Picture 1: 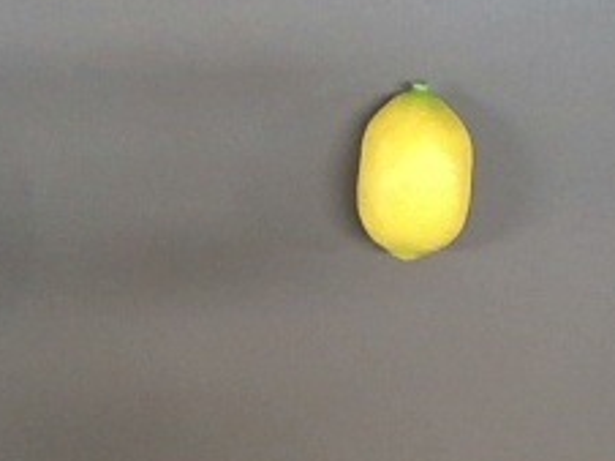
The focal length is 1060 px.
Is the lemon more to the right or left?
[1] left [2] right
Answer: 2
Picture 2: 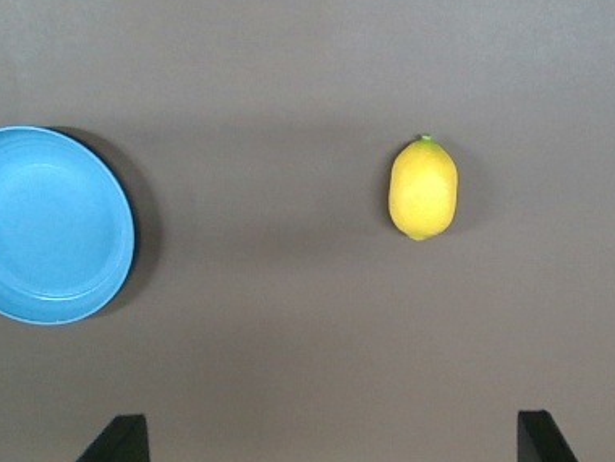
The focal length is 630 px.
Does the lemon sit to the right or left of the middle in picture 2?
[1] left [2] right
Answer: 2
